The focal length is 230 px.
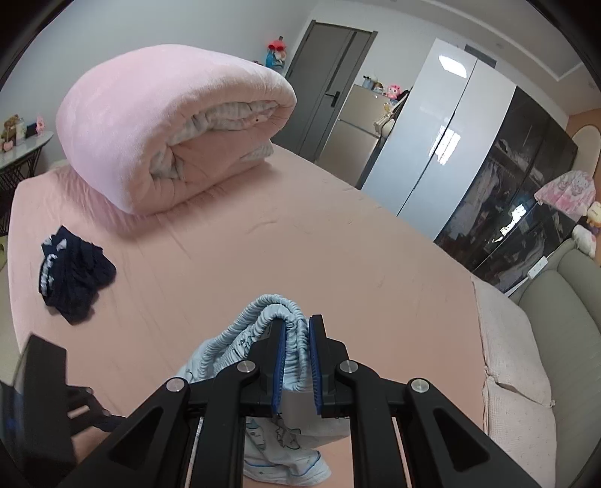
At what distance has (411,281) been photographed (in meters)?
0.62

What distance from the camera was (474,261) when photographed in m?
1.54

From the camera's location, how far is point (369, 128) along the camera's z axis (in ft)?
5.47

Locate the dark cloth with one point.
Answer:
[71,278]

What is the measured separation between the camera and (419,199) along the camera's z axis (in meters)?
1.67

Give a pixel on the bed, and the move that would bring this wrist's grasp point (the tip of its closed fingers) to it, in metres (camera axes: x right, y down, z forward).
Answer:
(338, 240), offset (0.110, -0.095, 0.507)

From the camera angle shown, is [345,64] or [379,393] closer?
[379,393]

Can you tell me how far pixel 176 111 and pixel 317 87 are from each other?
2493mm

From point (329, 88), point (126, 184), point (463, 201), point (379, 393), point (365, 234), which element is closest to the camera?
point (379, 393)

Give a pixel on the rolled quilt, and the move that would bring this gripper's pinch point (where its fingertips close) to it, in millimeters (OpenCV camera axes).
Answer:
[165, 120], offset (-227, -277, 163)

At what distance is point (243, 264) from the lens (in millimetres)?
431

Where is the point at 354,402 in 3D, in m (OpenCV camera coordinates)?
(0.018, 0.046, 0.065)

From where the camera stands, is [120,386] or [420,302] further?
[420,302]

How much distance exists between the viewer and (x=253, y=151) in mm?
711

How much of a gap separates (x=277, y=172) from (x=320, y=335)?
881mm

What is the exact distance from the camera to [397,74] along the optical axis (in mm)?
1439

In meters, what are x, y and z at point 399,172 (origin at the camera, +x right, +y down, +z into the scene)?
(0.828, -0.736, 1.674)

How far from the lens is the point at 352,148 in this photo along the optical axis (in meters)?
1.84

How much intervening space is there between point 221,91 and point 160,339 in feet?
1.49

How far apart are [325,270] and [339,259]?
0.07 metres
